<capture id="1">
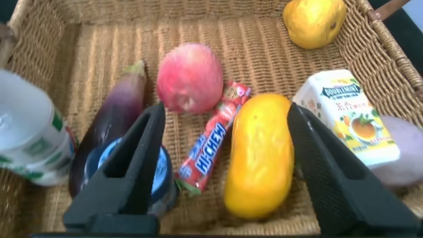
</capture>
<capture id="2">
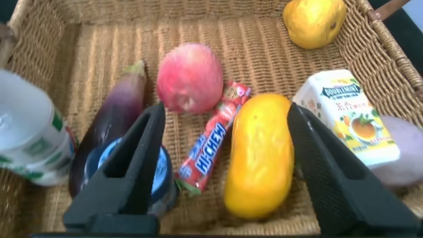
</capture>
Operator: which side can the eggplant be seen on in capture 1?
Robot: Left.
